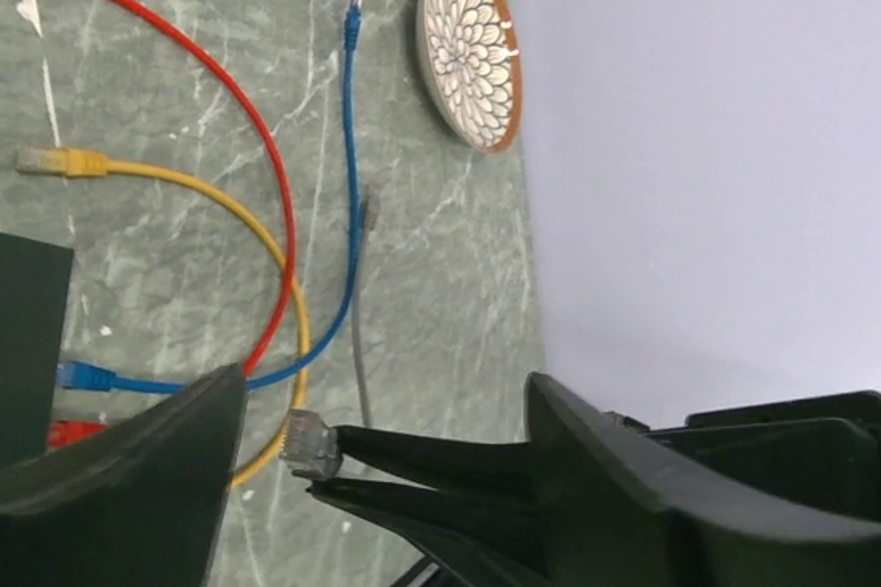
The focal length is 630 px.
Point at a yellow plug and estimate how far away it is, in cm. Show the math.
Position in the image: (65, 161)
Endpoints: (16, 163), (108, 163)
Size in the image = 108 - 16 = 92 px
Actual size ~ 4.2 cm
Distance = focal length * actual size / size in the image = 630 * 4.2 / 92 = 28.8 cm
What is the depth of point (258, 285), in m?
0.41
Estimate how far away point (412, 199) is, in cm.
57.6
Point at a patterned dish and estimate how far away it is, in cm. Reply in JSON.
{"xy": [468, 53], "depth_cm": 65.9}
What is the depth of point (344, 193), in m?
0.49
